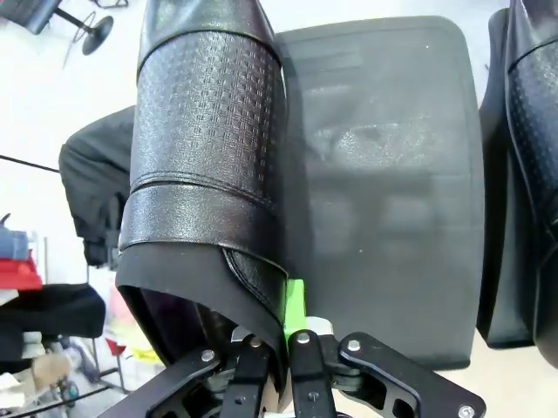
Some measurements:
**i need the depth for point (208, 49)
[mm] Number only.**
117

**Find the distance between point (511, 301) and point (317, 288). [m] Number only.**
0.145

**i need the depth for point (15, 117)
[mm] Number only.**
1874

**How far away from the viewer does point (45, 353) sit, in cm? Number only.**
84.6

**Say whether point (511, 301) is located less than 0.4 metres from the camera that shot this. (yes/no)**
Yes

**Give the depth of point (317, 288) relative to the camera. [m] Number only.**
0.221

